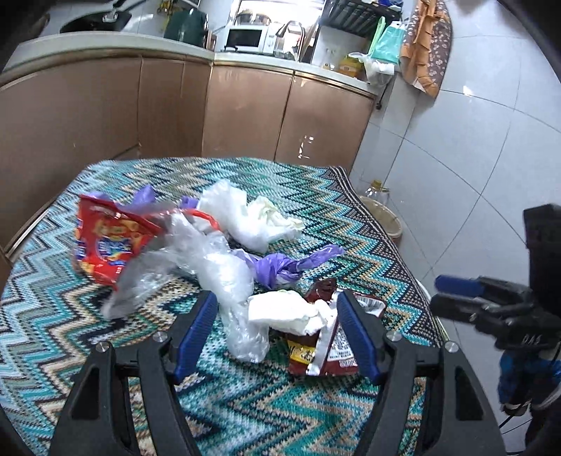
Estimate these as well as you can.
Prompt: Tell me how far into the scene the spot at (150, 266) sits, measured from the camera. Tell me briefly.
Response: It's about 17.9 centimeters away.

Prompt: Which is closer to where the photo was taken from, the spot at (338, 81) or the spot at (431, 217)? Tell me briefly.
Response: The spot at (431, 217) is in front.

Prompt: What's the depth of the spot at (401, 116) in this frame? Tell me briefly.
Response: It's roughly 79.1 centimeters from the lens.

Prompt: Please compute the straight-line distance between the spot at (150, 266) and the spot at (333, 134). Tell me briefly.
Response: It comes to 115.0 centimeters.

Prompt: Which is the more distant of the spot at (423, 337) and the spot at (333, 134)? Tell me briefly.
Response: That's the spot at (333, 134).

